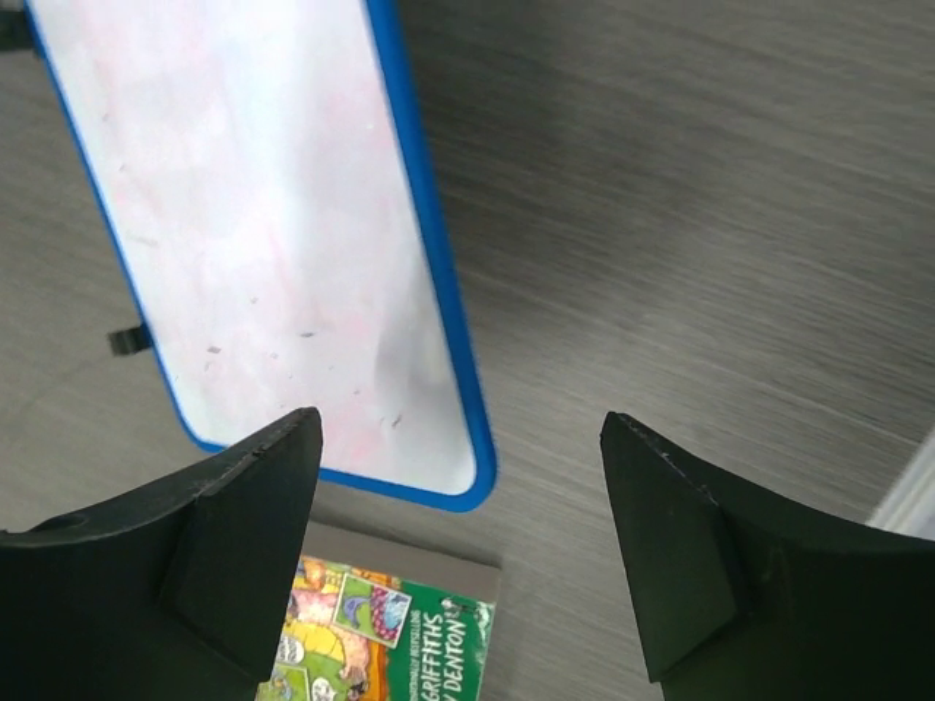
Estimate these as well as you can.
* **distance, fingertips to the whiteboard seen at (249, 132):** 0.116 meters
